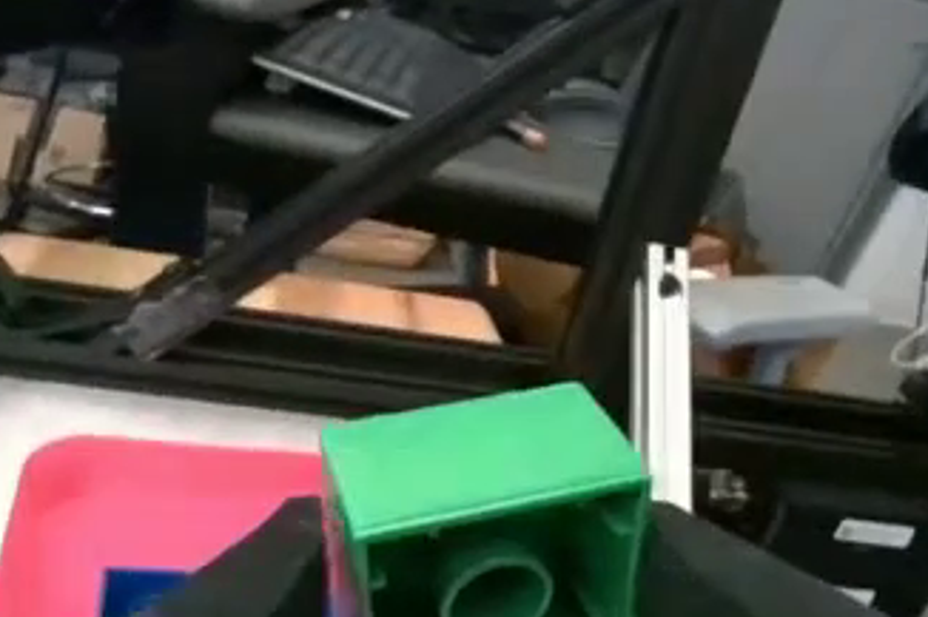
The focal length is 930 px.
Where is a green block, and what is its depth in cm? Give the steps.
Location: (491, 490)
Edge pixels: (346, 583), (643, 531)
Size in pixels = sqrt((643 - 346)^2 + (583 - 531)^2) = 302 px
True size ≈ 3.1 cm
Depth = focal length * true size / size in pixels = 930 * 3.1 / 302 = 9.5 cm
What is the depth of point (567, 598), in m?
0.110
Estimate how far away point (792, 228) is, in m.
1.158
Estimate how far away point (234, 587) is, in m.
0.080
